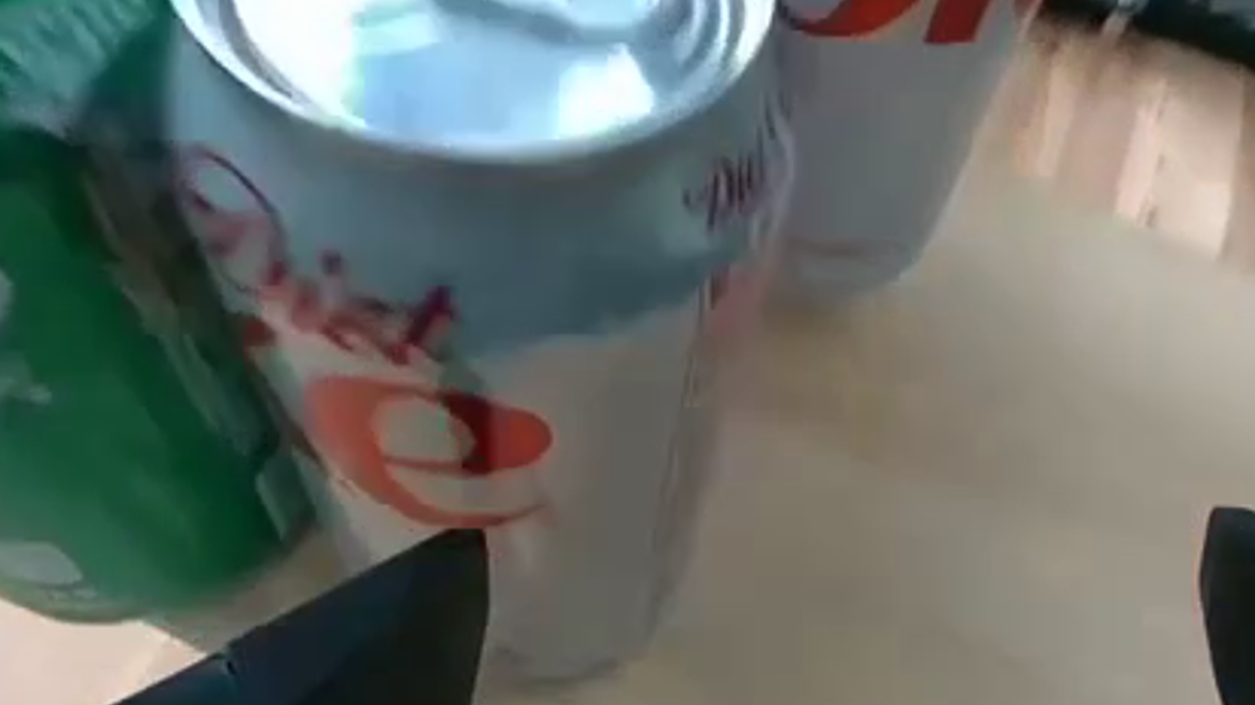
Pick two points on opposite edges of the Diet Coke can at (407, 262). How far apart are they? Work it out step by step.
True size ≈ 5.7 cm
Endpoints: (211, 262), (764, 262)
Apparent size = 764 - 211 = 553 px
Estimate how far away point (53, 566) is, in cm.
14.3
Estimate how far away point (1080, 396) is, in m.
0.227
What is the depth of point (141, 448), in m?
0.133
